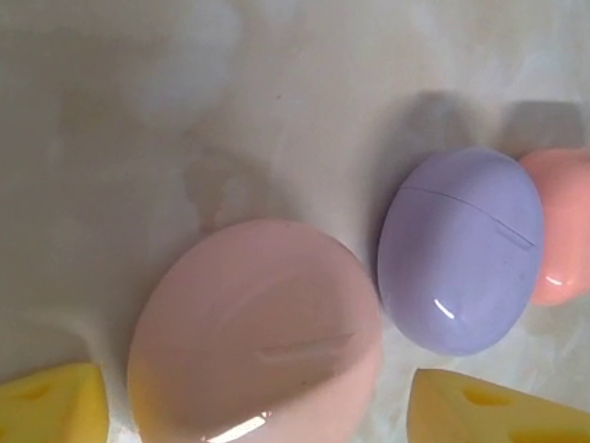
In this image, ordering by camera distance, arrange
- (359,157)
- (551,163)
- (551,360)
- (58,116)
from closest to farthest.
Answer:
(58,116)
(359,157)
(551,163)
(551,360)

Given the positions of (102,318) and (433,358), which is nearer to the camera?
(102,318)

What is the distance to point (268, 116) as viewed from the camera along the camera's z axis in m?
0.109

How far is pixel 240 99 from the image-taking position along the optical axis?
0.104 meters

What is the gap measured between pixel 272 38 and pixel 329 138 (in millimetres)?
25

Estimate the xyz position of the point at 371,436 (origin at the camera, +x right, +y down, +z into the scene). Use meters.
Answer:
(0.019, 0.054, 0.148)

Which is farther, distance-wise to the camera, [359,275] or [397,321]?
[397,321]

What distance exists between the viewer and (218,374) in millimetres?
88

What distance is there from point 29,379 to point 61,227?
2.3cm

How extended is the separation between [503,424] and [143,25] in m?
0.077

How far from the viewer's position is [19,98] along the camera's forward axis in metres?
0.079

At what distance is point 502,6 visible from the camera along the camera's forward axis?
155 millimetres

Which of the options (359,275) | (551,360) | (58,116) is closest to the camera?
(58,116)

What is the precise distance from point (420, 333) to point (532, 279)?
0.036m

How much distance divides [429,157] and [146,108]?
7.1cm

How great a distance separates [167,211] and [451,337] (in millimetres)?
71

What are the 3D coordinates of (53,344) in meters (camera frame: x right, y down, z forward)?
(-0.038, 0.019, 0.089)

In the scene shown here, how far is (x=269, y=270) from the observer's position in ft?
0.311

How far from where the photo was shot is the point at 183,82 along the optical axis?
0.096m

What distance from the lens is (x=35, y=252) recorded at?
0.276 feet

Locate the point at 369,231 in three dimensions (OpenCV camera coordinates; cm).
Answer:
(1.7, 0.2, 13.4)

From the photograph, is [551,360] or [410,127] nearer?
[410,127]

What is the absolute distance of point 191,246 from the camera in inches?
4.04
